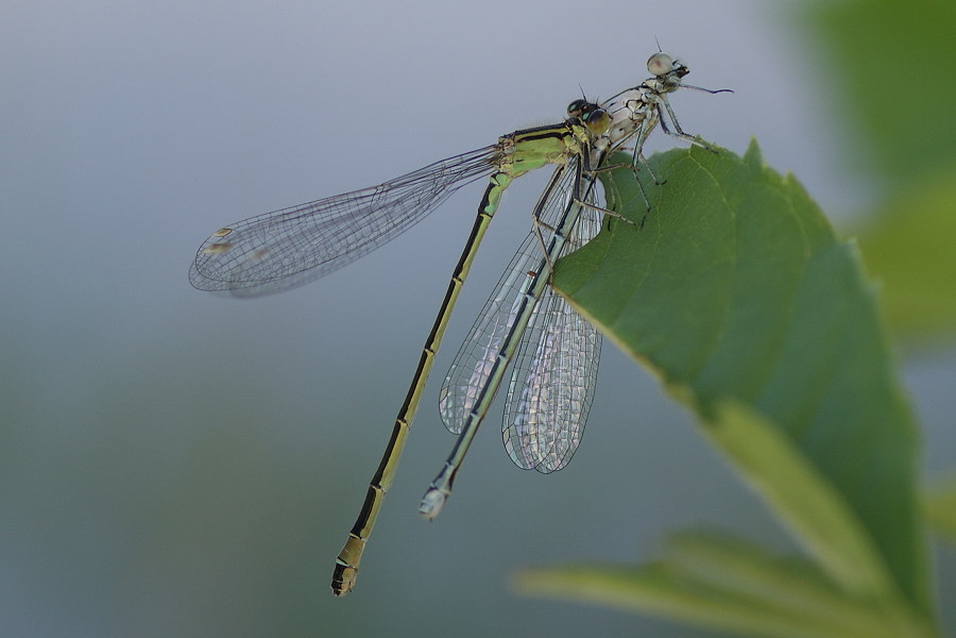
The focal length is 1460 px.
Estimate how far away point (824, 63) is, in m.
0.10
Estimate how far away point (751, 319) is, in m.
0.09
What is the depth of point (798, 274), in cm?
8.8
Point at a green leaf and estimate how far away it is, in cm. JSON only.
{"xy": [765, 354], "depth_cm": 8.6}
